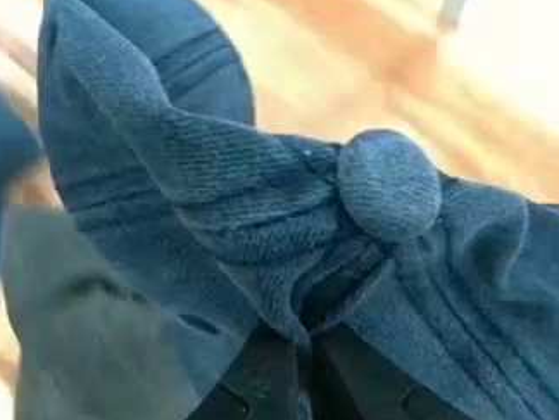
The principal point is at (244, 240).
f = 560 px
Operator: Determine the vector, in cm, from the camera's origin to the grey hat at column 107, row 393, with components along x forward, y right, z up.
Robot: [32.3, -8.4, -8.9]
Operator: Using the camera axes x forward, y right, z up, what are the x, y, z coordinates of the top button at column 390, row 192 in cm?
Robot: [9.9, 2.4, 0.8]
